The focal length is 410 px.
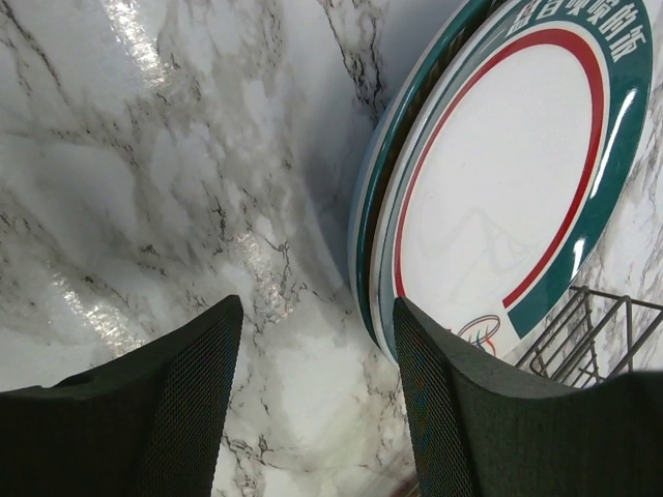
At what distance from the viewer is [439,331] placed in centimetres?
10.6

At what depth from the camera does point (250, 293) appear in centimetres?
17.8

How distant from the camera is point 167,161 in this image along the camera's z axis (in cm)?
13.9

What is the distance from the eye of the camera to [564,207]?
0.804 ft

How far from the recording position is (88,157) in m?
0.126

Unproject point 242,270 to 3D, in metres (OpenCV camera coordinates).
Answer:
(-0.039, 0.007, 0.171)

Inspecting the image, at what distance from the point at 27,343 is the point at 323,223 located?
11.9cm

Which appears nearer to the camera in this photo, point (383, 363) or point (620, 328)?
point (383, 363)

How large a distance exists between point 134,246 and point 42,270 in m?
0.028

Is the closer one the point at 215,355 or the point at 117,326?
the point at 215,355

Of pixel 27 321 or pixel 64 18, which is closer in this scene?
pixel 64 18

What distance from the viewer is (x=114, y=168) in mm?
131

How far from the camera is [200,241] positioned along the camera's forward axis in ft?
0.513

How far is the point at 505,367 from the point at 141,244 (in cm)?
12.4

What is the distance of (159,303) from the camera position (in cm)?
15.7

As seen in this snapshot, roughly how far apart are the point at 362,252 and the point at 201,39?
87 millimetres

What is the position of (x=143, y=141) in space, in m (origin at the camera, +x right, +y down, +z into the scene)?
(-0.063, -0.037, 0.132)

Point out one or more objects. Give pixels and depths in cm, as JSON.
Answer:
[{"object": "plate", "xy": [508, 176], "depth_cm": 21.0}]
